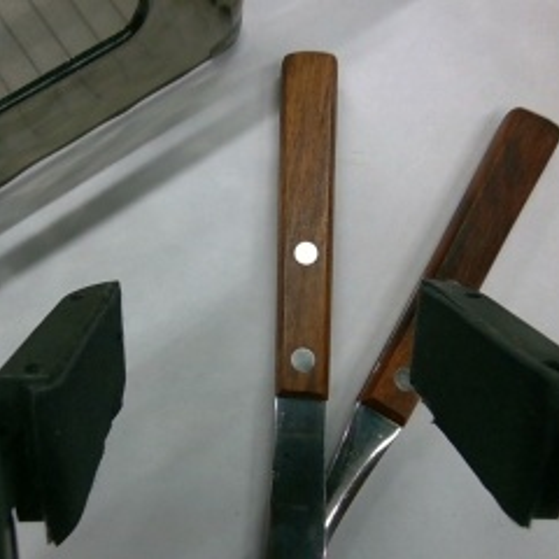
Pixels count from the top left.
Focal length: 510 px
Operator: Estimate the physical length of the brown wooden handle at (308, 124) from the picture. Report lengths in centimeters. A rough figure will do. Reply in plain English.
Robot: Along its longest axis, the brown wooden handle at (308, 124) measures 10 centimetres.
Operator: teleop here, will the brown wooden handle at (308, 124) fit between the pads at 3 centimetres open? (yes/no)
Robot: yes
